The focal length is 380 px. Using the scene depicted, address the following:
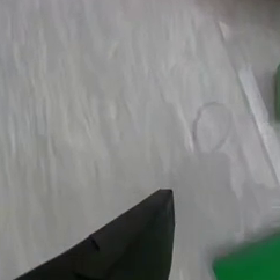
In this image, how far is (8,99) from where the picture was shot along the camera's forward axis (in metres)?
0.242

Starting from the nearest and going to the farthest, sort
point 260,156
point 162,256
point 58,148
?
point 162,256
point 260,156
point 58,148

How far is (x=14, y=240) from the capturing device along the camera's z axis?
23.3 cm

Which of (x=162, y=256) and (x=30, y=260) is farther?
(x=30, y=260)

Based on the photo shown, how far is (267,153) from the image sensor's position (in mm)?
213

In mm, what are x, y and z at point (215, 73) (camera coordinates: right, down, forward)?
(46, -40, 223)

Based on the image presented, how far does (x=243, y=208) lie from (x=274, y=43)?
10.2cm

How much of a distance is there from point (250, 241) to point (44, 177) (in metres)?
0.126

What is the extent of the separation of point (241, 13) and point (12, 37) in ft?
0.457

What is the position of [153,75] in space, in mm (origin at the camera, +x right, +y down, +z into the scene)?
(9, -39, 229)

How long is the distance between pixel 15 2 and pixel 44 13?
0.019 m

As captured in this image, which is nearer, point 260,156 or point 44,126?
point 260,156

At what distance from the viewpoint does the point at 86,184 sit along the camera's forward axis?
229 mm

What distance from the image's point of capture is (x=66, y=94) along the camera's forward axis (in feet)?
0.777

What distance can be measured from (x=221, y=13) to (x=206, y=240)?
13.7cm

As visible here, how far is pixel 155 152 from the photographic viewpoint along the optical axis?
0.736 ft

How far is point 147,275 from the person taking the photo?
0.080m

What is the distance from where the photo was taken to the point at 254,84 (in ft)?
0.716

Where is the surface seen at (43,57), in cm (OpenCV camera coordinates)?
(-5.6, -5.0, 24.1)

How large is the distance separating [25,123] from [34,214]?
0.176 ft

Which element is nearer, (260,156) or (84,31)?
(260,156)

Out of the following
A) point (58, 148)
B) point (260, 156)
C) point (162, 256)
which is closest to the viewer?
point (162, 256)

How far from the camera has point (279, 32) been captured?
21.9cm
